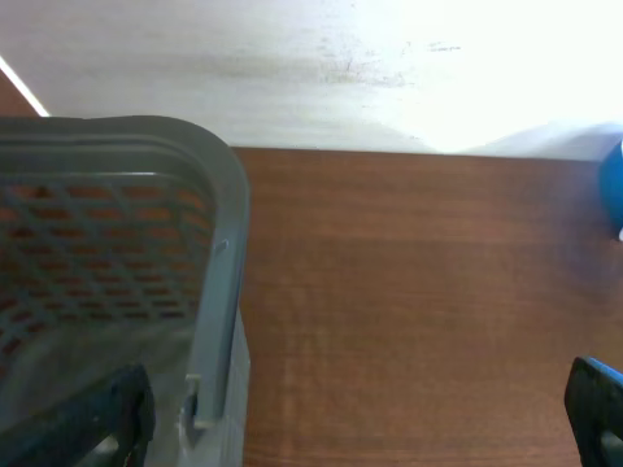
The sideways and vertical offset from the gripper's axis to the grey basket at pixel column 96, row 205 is 17.8cm to the left and 3.4cm down.
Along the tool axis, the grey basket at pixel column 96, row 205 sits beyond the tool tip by 19.0cm.
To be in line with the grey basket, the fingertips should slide 17.8cm to the left.
